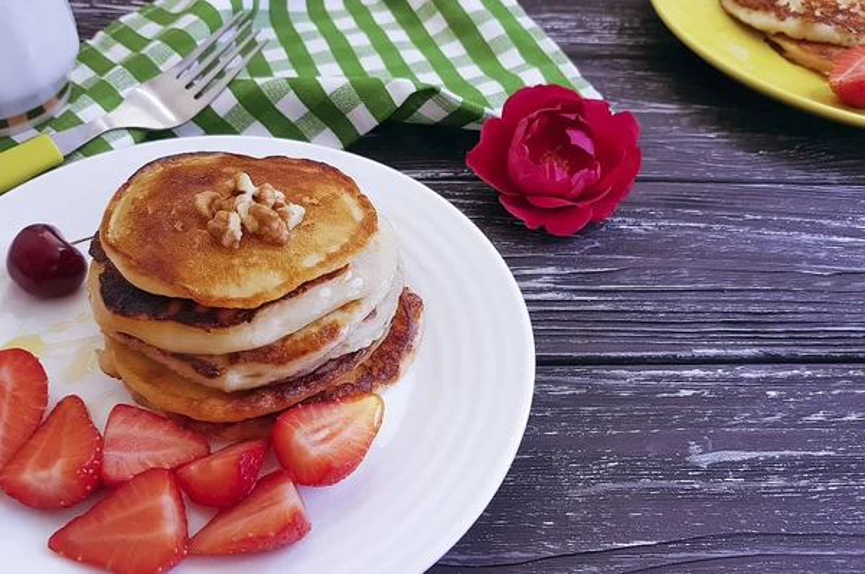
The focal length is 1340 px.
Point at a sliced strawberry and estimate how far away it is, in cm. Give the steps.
Location: (257, 521)
Edge pixels: (189, 553), (300, 499)
Size in pixels = √((300 - 189)² + (553 - 499)²) = 123 px
Real size ≈ 3.3 cm
Distance from the camera = focal length × real size / size in pixels = 1340 × 3.3 / 123 = 36.0 cm
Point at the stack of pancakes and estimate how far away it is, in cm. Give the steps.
Location: (247, 292)
Edge pixels: (91, 277), (420, 312)
Size in pixels = √((420 - 91)² + (312 - 277)²) = 331 px
Real size ≈ 9.7 cm
Distance from the camera = focal length × real size / size in pixels = 1340 × 9.7 / 331 = 39.3 cm
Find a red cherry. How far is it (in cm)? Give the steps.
Location: (45, 261)
Edge pixels: (12, 241), (80, 284)
Size in pixels = √((80 - 12)² + (284 - 241)²) = 80 px
Real size ≈ 2.6 cm
Distance from the camera = focal length × real size / size in pixels = 1340 × 2.6 / 80 = 43.5 cm
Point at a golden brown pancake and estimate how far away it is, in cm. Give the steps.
Location: (257, 398)
Edge pixels: (110, 375), (415, 343)
Size in pixels = √((415 - 110)² + (375 - 343)²) = 307 px
Real size ≈ 9.1 cm
Distance from the camera = focal length × real size / size in pixels = 1340 × 9.1 / 307 = 39.7 cm
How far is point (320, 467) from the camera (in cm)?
37.0
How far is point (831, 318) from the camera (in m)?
0.475
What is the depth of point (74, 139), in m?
0.500
